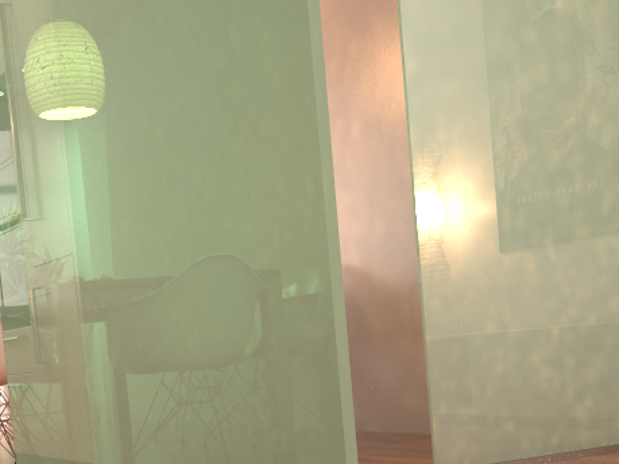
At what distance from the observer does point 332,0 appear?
20.4ft

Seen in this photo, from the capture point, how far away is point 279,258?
4.50 feet

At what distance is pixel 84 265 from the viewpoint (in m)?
1.94

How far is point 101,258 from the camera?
1870 millimetres

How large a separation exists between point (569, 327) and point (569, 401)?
0.83ft

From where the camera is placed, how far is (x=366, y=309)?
602cm

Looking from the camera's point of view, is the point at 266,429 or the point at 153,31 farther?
the point at 153,31

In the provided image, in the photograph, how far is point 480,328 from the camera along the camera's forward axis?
4.00m

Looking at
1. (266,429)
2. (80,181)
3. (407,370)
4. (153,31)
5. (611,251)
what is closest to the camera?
(266,429)

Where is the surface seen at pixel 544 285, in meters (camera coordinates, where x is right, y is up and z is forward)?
(0.78, -0.19, 4.14)

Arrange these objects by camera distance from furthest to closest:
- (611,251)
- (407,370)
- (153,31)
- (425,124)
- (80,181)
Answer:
(407,370), (611,251), (425,124), (80,181), (153,31)

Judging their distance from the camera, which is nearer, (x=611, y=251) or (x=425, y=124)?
(x=425, y=124)

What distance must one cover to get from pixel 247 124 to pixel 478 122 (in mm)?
2730

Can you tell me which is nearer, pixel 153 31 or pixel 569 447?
pixel 153 31

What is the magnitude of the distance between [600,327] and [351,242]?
2.05 m

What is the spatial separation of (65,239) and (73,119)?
21 centimetres

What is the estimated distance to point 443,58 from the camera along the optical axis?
13.2 feet

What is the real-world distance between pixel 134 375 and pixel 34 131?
1.87ft

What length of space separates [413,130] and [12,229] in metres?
1.91

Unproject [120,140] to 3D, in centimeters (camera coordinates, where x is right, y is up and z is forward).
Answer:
(-28, 13, 177)

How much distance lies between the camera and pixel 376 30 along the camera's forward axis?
5.88m

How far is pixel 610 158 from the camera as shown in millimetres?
4340

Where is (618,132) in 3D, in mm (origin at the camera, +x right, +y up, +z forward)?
(1051, 323, 4372)
